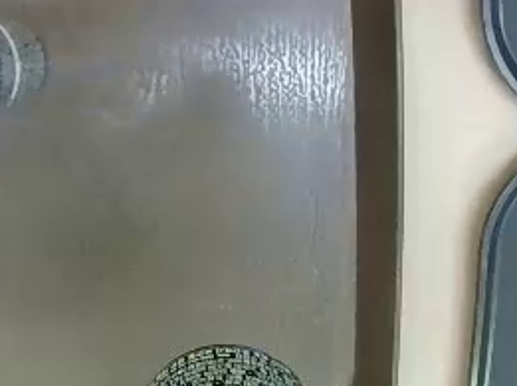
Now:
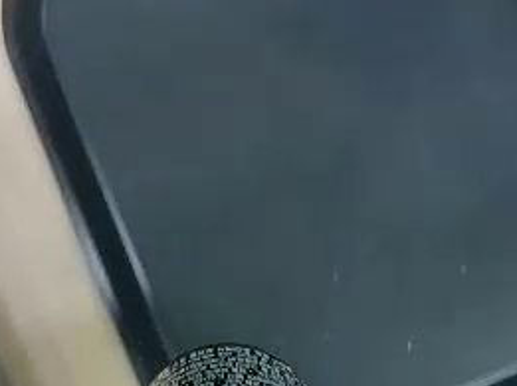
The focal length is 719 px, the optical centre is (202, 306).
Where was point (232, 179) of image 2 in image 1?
out of view
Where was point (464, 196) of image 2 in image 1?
out of view
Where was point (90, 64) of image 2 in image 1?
out of view
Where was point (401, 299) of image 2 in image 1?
out of view
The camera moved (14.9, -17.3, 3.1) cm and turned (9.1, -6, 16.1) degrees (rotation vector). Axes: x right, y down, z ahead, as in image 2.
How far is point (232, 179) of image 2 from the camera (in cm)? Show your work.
In image 1: out of view, so can't triangulate
Depth ≈ 27.9 cm
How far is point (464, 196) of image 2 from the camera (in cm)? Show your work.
In image 1: out of view, so can't triangulate
Depth ≈ 27.9 cm
